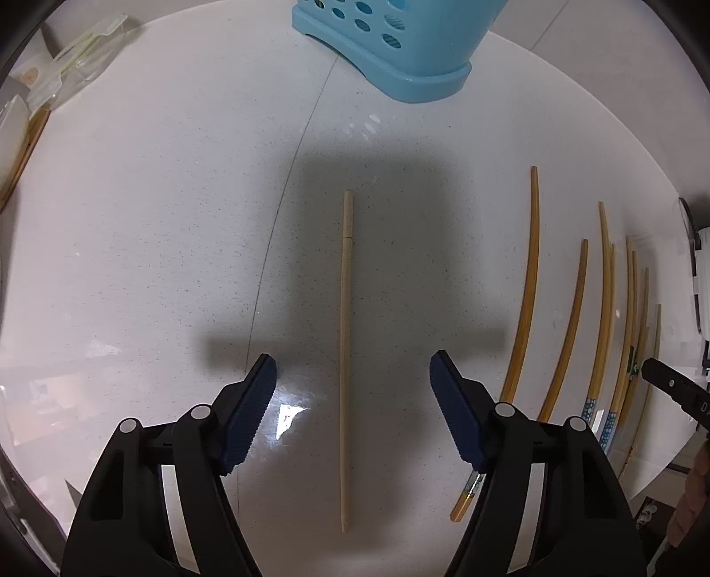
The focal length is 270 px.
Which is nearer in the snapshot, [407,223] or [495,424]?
[495,424]

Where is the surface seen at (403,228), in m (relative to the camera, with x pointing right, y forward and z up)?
(0.026, 0.136, 0.033)

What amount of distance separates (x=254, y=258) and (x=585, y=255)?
8.79 inches

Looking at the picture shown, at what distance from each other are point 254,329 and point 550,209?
0.659ft

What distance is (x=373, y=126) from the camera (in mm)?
141

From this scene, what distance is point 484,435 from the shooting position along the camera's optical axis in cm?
6.5

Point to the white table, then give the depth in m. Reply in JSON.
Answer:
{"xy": [178, 222], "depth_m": 0.127}

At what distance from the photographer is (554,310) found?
0.459 ft

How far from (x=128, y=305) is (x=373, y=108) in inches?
7.49

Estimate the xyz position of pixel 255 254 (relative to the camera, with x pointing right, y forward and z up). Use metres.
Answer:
(-0.048, 0.129, 0.019)

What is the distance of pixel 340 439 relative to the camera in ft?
0.41

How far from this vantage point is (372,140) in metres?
0.14

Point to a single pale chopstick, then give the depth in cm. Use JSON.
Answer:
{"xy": [344, 355], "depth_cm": 12.7}

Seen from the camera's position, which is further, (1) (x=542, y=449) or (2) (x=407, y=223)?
(2) (x=407, y=223)

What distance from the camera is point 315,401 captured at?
12.5 cm

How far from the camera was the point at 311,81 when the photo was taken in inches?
5.58

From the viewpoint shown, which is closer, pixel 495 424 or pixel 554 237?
pixel 495 424

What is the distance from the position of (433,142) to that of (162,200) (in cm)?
16.7

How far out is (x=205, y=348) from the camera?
0.404ft

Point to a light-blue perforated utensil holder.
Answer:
(400, 58)
